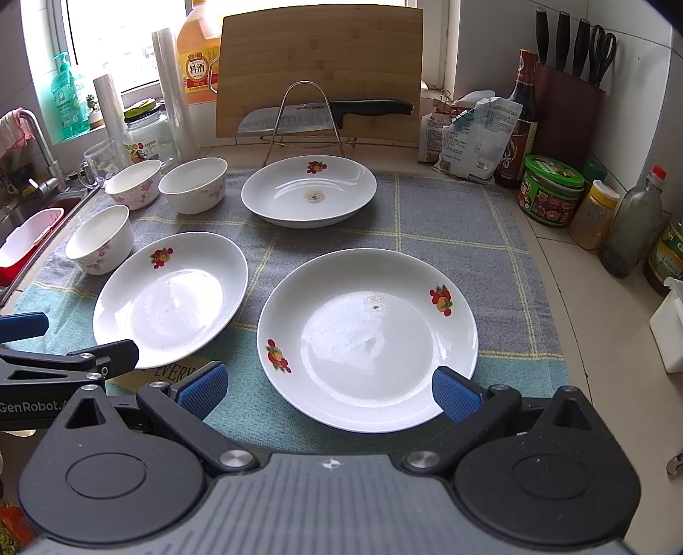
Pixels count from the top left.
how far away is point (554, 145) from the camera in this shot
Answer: 38.2 cm
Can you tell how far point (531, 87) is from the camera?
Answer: 33.2 cm
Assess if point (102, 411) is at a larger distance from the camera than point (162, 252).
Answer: no
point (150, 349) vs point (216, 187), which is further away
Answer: point (216, 187)
